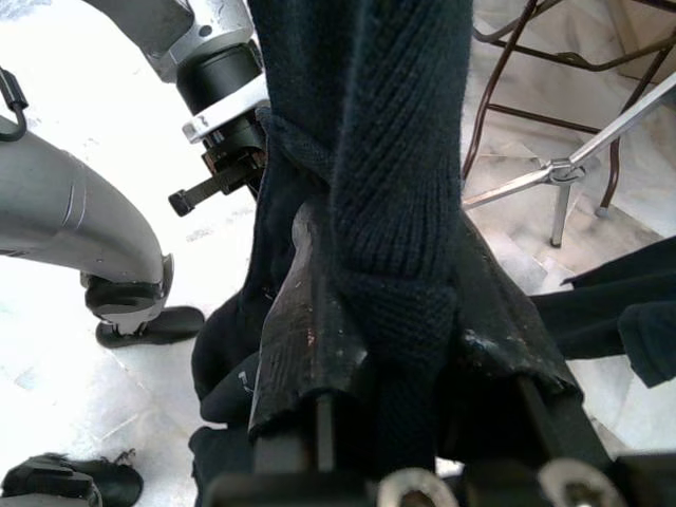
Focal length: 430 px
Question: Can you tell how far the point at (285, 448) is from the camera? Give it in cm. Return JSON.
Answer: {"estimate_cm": 6.9}

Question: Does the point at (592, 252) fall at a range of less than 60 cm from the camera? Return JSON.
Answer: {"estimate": false}

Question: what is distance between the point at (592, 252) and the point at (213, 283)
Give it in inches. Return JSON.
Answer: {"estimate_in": 38.7}

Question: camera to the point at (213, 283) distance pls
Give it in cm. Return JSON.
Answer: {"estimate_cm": 87.2}

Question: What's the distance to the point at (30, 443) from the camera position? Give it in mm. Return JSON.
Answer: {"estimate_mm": 702}

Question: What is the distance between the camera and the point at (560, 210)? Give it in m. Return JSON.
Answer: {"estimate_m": 0.992}

